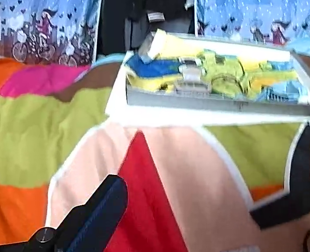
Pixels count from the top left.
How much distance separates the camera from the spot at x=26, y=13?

~1.123 m

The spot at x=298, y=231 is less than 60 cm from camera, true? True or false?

True

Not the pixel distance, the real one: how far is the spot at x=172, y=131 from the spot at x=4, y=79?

~0.475 m

